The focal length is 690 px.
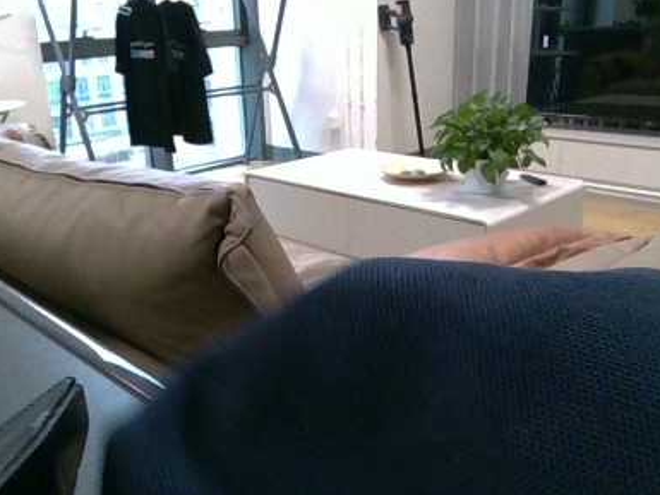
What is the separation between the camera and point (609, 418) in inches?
2.98

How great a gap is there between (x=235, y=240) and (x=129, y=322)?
16.0 centimetres

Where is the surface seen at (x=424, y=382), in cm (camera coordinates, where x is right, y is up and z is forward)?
(1.2, -1.7, 8.5)

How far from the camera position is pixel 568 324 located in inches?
3.22

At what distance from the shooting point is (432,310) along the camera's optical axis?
0.290 ft

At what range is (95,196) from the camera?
73.9cm

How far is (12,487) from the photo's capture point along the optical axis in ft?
0.247

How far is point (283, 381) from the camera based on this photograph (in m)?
0.096

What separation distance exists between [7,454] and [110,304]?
644 mm

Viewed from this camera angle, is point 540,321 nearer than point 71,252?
Yes

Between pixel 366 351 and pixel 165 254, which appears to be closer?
pixel 366 351

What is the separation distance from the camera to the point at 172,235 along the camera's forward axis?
2.107 ft

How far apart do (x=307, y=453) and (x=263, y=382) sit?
0.013 metres

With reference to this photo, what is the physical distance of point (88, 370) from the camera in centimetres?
39.8

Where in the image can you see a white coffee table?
(414, 199)

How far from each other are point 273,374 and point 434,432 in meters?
0.026

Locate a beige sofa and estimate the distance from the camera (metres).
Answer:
(107, 225), 0.701 metres

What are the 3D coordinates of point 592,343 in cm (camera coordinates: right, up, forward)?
(3.0, -1.1, 8.0)
